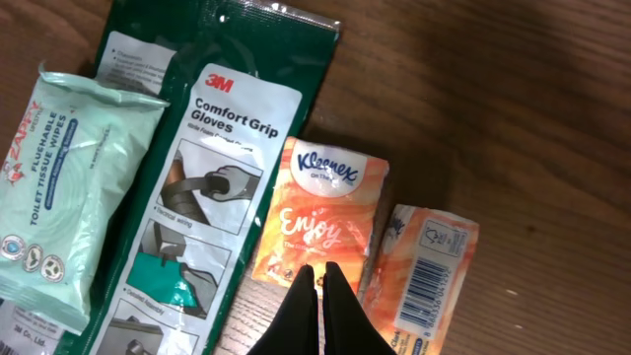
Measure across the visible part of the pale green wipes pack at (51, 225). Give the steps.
Actual size ≈ 12.4 cm
Endpoints: (22, 306), (102, 87)
Size in the image = sqrt((102 - 22)^2 + (306 - 87)^2) = 233 px
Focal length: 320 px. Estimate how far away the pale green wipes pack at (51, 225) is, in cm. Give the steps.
Distance from the camera = focal length * actual size / size in the image = 320 * 12.4 / 233 = 17.0 cm
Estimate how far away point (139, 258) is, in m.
0.173
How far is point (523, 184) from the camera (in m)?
0.172
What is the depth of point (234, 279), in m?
0.172
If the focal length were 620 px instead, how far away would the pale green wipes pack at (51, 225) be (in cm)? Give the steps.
Distance from the camera = focal length * actual size / size in the image = 620 * 12.4 / 233 = 33.0 cm
